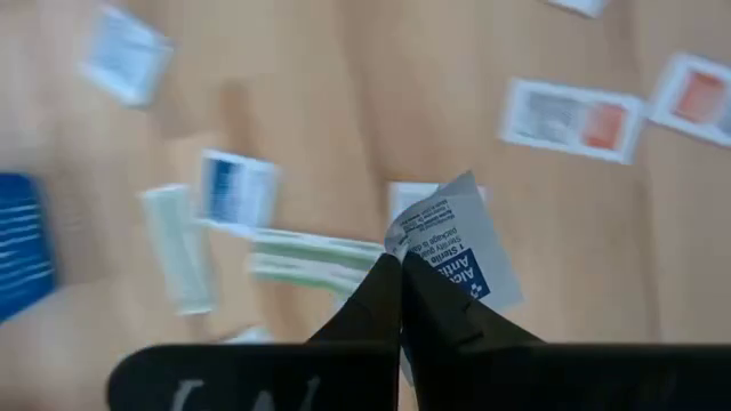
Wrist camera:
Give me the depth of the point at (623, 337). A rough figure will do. approx. 0.20 m
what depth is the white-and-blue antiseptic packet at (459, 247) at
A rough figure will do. approx. 0.11 m
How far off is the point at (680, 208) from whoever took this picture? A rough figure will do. approx. 0.18 m
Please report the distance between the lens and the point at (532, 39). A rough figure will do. approx. 0.18 m
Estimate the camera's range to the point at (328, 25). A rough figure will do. approx. 0.20 m
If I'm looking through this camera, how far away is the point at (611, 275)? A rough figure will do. approx. 0.19 m
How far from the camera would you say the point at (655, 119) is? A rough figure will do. approx. 0.18 m
